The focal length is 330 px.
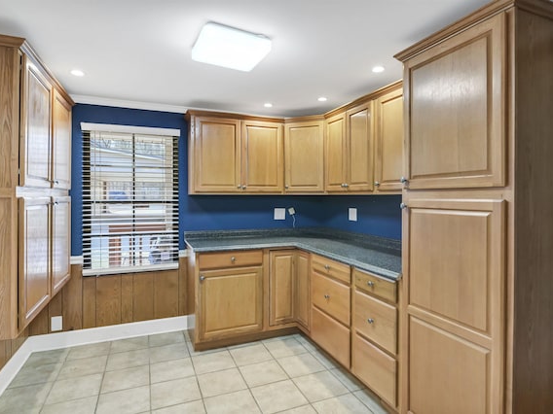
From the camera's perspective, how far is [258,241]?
336 cm

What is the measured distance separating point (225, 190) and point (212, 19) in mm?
1808

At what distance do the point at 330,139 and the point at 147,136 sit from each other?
1.84m

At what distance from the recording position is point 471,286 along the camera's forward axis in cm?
146

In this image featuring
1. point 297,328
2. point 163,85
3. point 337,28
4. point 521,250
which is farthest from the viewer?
point 297,328

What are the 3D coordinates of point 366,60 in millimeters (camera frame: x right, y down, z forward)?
(625, -1014, 2269)

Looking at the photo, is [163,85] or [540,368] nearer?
[540,368]

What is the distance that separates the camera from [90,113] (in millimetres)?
3204

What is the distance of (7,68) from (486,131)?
7.96 ft

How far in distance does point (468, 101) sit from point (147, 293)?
321cm

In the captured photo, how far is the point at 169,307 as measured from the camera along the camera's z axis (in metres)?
3.48

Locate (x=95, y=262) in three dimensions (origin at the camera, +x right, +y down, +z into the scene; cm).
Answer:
(-173, 54, 322)

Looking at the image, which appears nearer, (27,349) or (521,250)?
(521,250)

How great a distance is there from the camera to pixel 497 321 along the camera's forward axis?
1344mm

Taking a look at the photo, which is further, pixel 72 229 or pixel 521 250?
pixel 72 229

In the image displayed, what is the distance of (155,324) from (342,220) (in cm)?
226

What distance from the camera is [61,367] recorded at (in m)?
2.74

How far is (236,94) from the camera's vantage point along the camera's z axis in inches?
120

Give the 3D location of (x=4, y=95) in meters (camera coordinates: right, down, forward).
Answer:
(-1.47, -0.60, 1.82)

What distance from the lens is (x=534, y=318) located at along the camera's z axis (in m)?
1.37

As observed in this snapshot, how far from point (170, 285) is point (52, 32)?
2.39 meters

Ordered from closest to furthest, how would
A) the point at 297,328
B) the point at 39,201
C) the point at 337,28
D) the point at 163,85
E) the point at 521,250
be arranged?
the point at 521,250 < the point at 337,28 < the point at 39,201 < the point at 163,85 < the point at 297,328

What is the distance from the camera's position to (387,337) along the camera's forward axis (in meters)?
2.01
